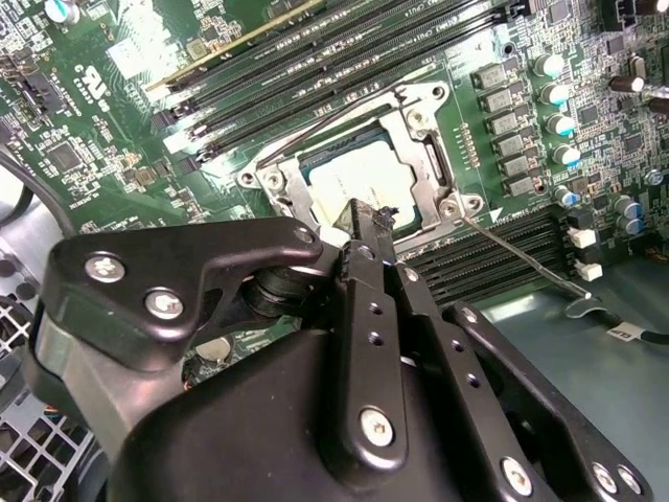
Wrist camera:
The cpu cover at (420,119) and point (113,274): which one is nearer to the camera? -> point (113,274)
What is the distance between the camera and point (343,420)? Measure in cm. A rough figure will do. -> 6 centimetres
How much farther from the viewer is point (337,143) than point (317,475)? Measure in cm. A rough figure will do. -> 12 centimetres
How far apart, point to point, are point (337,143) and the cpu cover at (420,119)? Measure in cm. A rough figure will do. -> 4 centimetres
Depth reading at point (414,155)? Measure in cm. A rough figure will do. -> 18 centimetres
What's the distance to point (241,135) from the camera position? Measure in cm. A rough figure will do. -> 19 centimetres
